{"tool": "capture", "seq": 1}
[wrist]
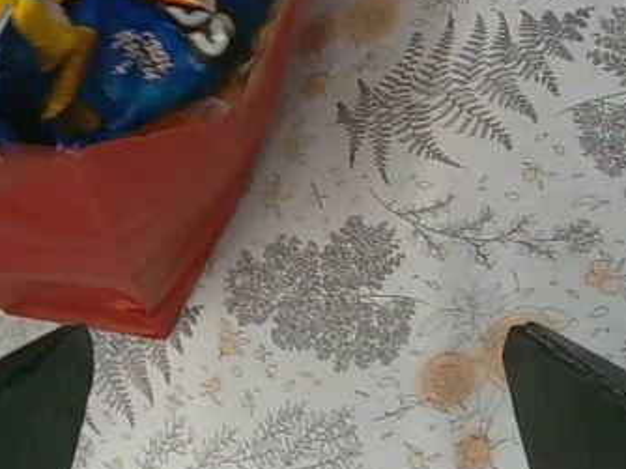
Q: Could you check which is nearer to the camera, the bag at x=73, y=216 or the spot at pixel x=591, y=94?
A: The bag at x=73, y=216 is in front.
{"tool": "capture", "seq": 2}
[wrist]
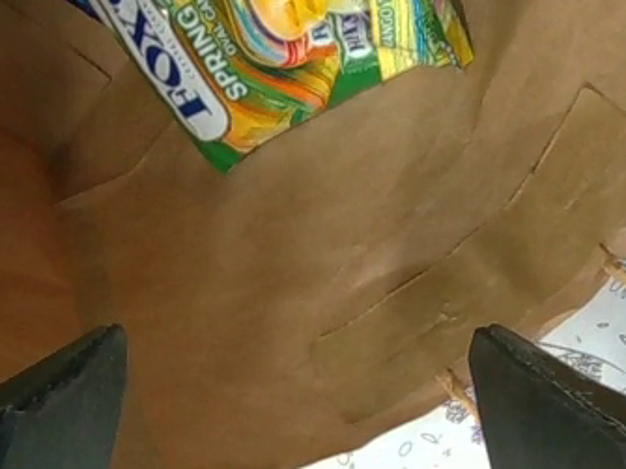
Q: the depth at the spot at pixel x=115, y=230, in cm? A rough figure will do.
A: Around 38 cm.
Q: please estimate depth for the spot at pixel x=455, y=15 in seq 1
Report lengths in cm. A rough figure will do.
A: About 44 cm from the camera.
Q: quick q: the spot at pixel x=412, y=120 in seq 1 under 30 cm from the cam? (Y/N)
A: N
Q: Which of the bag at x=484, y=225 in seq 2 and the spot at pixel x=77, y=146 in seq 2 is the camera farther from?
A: Farther: the spot at pixel x=77, y=146 in seq 2
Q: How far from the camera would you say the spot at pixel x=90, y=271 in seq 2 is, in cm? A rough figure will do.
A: The depth is 37 cm.
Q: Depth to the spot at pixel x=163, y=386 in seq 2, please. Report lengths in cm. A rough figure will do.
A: It's 31 cm away.
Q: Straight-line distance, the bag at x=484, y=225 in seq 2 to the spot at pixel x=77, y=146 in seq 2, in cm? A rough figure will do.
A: 25 cm or so.
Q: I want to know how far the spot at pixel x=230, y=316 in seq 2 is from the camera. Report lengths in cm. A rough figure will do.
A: The depth is 33 cm.
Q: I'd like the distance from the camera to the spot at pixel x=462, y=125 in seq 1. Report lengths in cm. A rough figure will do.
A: Maybe 42 cm.
